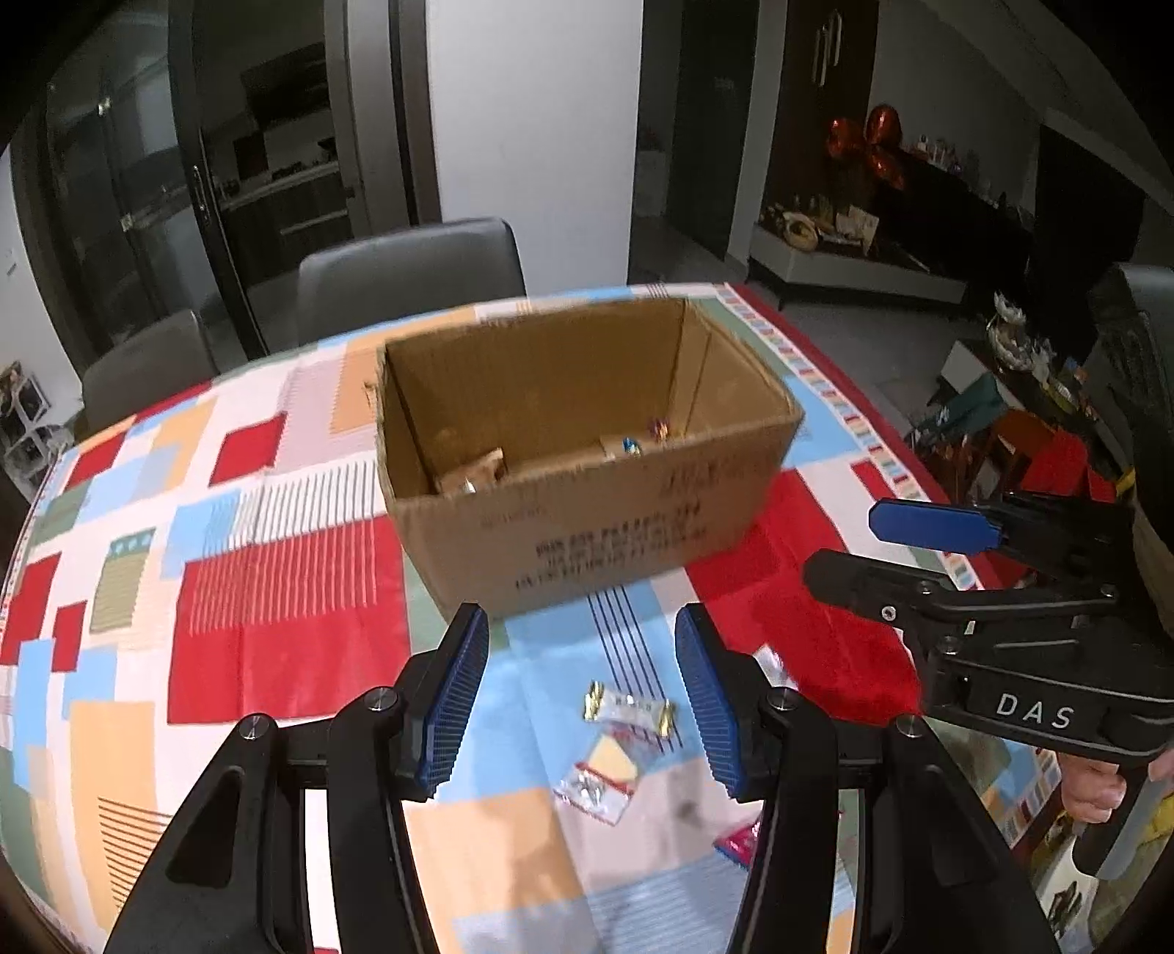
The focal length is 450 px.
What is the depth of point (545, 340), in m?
0.312
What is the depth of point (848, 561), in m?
0.125
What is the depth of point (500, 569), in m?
0.254
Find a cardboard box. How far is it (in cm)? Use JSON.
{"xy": [572, 521], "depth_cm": 23.7}
